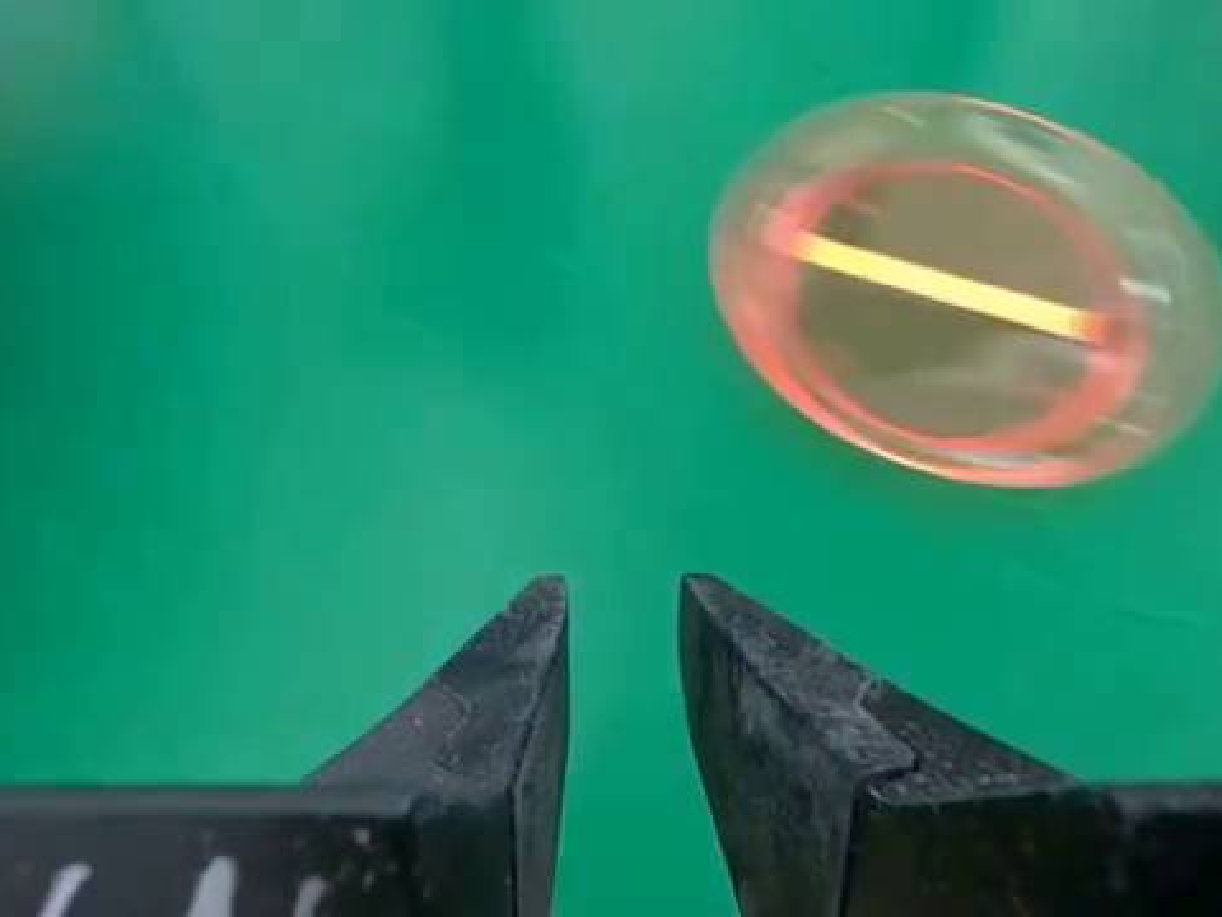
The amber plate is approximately 18.2 cm in width.
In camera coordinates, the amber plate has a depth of 30.0 cm.
